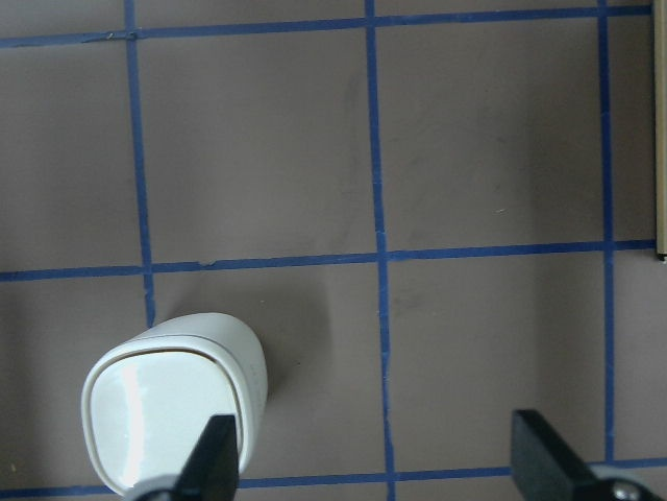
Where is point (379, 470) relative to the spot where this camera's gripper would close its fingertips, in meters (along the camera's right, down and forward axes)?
(0.031, 0.172, 0.341)

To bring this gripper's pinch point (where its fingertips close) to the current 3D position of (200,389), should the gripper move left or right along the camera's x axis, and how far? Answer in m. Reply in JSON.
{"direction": "left", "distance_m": 0.115}

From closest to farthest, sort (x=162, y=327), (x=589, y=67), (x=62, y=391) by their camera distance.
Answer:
(x=162, y=327) → (x=589, y=67) → (x=62, y=391)

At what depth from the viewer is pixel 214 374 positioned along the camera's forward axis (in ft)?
1.18

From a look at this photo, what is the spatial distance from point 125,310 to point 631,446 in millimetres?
541

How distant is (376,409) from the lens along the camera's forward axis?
0.50m

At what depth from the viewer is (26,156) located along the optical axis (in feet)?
1.56

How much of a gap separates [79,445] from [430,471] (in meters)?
0.37

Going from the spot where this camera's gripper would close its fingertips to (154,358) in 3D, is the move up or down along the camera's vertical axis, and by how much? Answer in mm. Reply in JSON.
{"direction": "down", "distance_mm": 22}

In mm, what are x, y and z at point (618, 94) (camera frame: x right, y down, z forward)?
(274, -150, 472)

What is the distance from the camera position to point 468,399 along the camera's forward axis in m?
0.49

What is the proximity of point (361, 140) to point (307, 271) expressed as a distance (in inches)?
5.54

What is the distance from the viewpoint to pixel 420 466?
500 mm

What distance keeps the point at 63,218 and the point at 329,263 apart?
0.27m

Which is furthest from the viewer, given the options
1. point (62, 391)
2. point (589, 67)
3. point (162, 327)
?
point (62, 391)

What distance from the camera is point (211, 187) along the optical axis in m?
0.48

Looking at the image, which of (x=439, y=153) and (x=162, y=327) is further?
(x=439, y=153)

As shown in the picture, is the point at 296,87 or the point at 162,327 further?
the point at 296,87

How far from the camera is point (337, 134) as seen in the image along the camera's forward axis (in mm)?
474

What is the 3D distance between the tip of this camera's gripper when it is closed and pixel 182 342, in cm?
23.8

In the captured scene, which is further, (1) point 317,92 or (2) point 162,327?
(1) point 317,92

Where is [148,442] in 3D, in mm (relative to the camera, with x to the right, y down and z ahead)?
(-145, 148, 365)

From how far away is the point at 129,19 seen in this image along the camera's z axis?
0.47 metres

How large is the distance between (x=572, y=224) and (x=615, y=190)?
0.178 feet

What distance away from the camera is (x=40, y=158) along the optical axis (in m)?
0.47

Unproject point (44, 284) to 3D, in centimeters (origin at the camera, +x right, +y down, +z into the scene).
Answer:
(-30.0, 3.8, 48.7)

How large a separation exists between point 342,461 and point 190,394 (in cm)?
21.3
